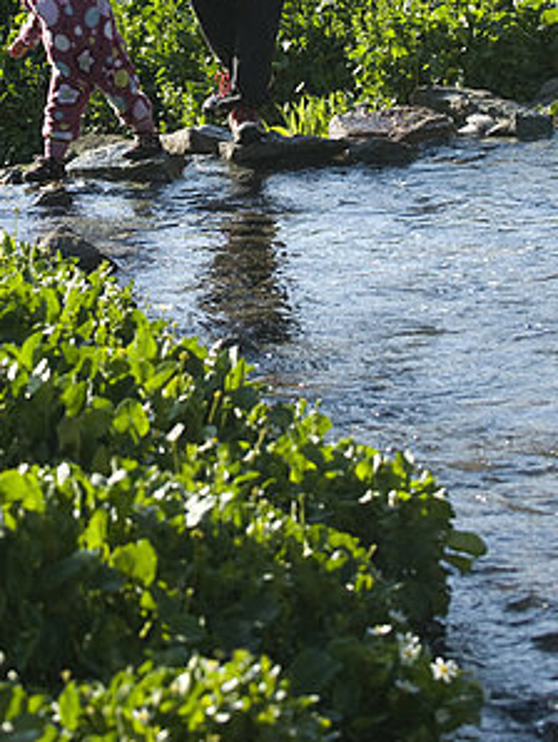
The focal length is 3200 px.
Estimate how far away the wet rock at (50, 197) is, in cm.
1636.9
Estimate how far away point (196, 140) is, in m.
17.89
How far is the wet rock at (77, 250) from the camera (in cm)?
1337.5
